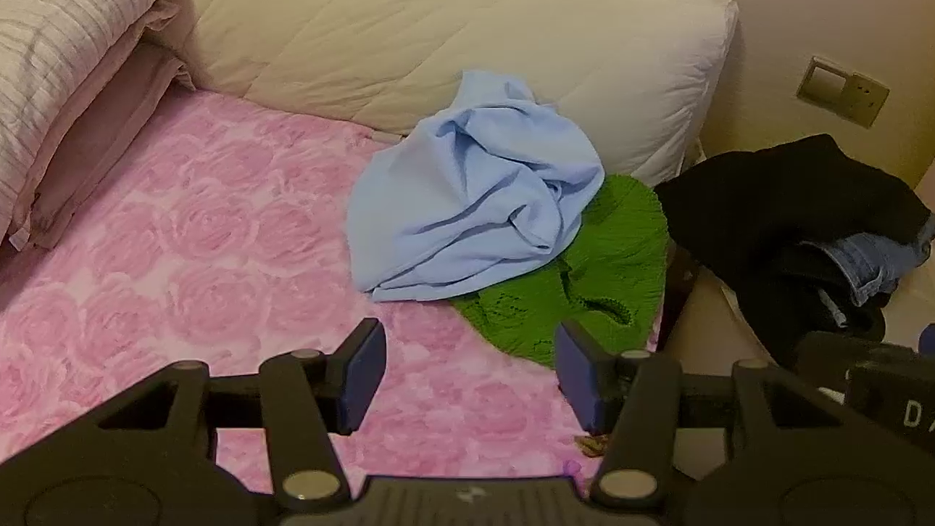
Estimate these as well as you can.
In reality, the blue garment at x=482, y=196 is 20.7 centimetres wide.
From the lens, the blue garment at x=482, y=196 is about 57.2 centimetres away.
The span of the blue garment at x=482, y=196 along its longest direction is 31.2 centimetres.
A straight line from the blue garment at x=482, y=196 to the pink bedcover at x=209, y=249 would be 37.8 centimetres long.
